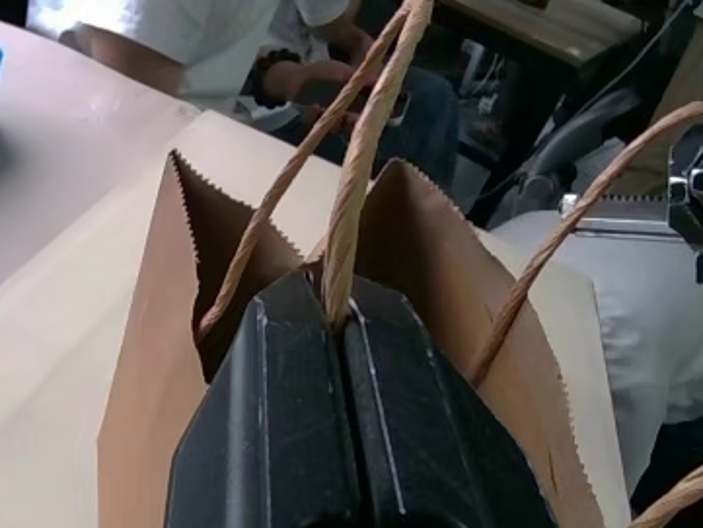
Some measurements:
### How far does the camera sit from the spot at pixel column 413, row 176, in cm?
16.9

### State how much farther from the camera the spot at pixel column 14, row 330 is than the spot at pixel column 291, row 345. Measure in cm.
32.0

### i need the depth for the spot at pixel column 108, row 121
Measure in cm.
63.1

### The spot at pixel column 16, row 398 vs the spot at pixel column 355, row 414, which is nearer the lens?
spot at pixel column 355, row 414

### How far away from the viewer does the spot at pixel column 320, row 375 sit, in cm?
7.0

